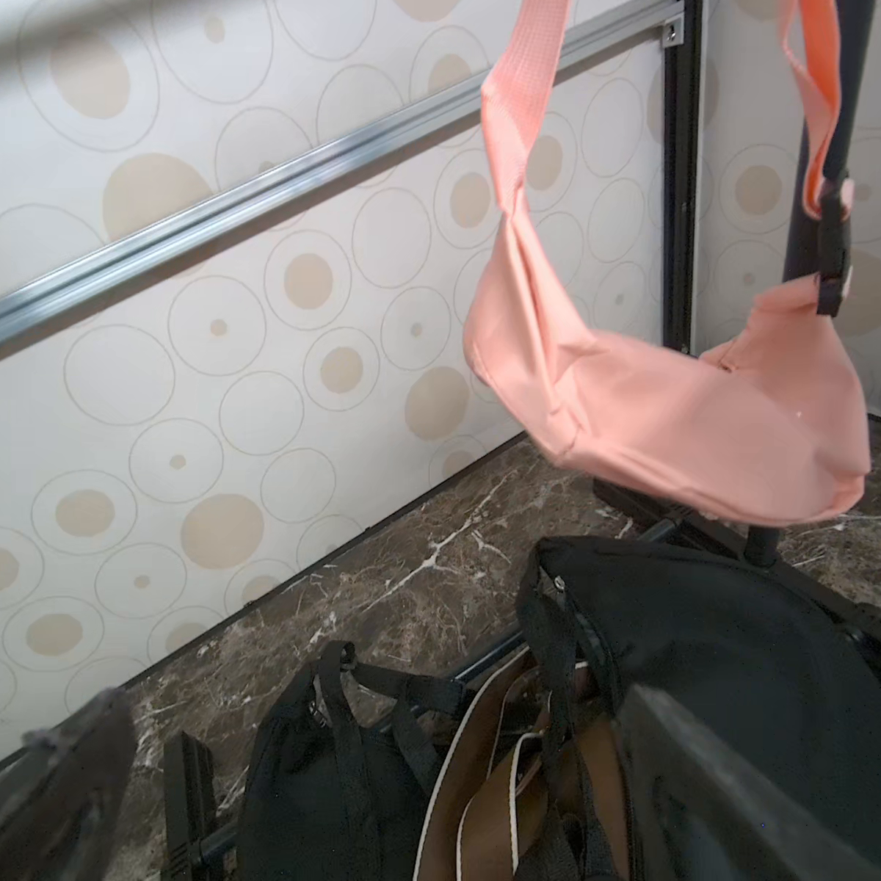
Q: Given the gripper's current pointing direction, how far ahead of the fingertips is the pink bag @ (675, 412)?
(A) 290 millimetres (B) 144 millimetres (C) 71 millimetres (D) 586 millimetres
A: B
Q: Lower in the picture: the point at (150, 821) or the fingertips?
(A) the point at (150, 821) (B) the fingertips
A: A
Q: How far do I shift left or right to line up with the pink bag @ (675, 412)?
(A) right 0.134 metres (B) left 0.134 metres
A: A
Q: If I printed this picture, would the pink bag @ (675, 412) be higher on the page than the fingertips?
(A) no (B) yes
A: B
